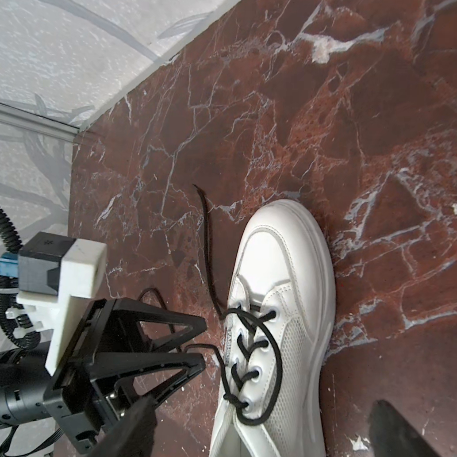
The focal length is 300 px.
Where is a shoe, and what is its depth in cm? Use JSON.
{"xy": [266, 447], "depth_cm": 18.4}
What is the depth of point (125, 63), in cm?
51.4
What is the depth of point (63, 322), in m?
0.207
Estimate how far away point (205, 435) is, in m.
0.326
